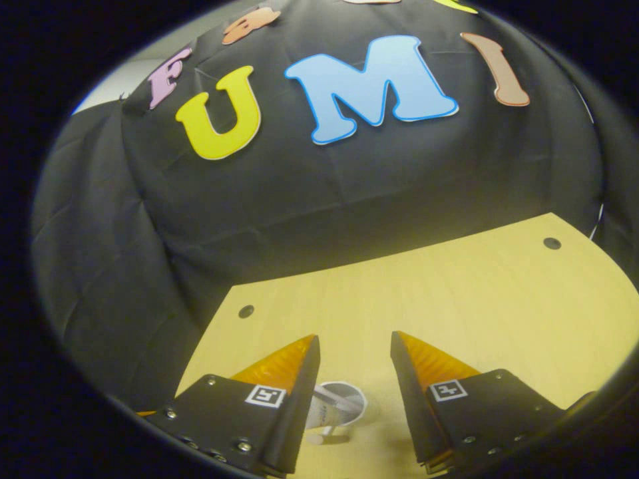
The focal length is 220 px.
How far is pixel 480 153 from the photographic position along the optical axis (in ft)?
1.322

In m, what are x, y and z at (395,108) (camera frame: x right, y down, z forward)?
(0.159, -0.345, 0.393)

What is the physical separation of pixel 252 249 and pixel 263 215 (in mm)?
162

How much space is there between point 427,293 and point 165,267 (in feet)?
3.475

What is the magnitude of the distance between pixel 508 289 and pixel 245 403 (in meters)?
0.489

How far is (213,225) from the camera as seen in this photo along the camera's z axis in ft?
2.345

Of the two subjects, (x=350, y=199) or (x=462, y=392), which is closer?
(x=462, y=392)

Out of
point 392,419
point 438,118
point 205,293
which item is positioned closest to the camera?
point 392,419

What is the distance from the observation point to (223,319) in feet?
1.823

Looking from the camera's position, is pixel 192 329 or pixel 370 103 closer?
pixel 370 103

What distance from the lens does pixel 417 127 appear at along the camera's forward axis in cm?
41.1

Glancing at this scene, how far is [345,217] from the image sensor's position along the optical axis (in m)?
0.602

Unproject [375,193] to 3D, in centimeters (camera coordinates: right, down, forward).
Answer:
(14.2, -13.8, 54.1)

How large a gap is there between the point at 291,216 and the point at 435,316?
1.568ft

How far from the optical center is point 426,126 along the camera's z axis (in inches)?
15.81

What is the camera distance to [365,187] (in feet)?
1.767

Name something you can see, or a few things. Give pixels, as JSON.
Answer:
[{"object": "cup", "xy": [339, 402]}]

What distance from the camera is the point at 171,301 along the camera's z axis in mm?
854
